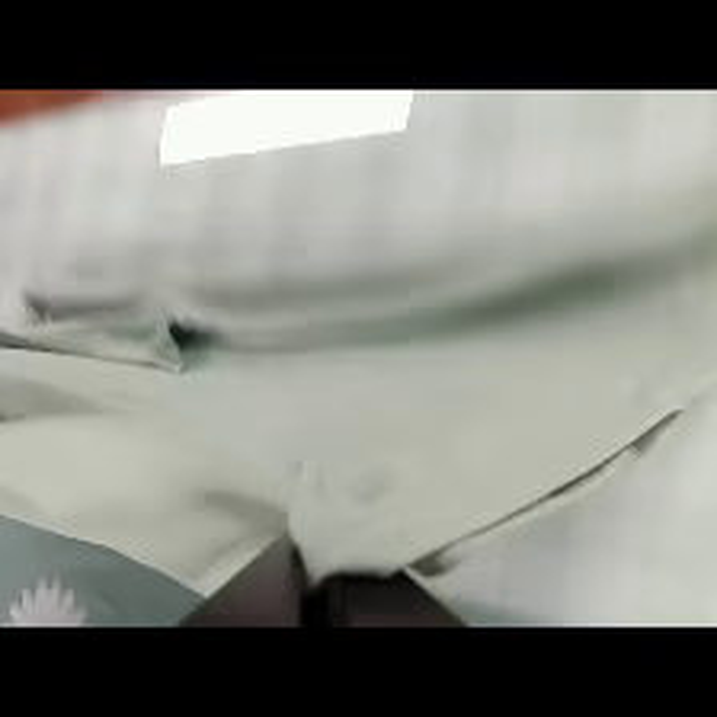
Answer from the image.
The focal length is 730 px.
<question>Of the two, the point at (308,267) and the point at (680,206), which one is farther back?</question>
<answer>the point at (308,267)</answer>
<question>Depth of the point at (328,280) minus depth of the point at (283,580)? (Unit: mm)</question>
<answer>373 mm</answer>
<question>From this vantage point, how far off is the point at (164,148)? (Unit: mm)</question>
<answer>657 mm</answer>
